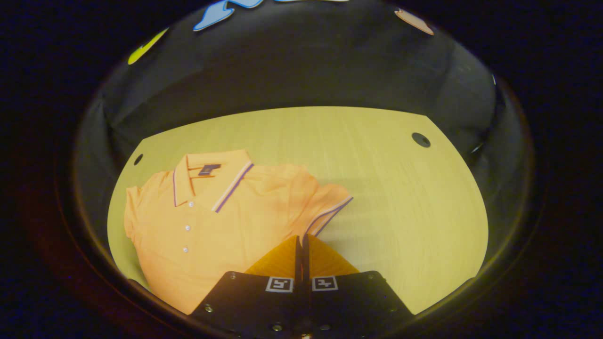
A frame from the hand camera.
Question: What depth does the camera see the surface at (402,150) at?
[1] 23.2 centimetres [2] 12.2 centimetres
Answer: 1

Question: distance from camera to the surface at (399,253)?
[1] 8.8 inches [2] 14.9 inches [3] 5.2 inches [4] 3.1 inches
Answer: 3

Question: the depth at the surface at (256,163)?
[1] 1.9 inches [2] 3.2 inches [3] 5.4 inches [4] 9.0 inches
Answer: 4

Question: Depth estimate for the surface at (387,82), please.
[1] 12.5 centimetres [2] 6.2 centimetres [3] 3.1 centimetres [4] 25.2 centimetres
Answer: 4

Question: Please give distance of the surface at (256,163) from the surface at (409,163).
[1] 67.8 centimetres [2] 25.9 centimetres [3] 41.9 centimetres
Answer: 2

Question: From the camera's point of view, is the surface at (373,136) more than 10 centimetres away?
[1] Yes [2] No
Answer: 1

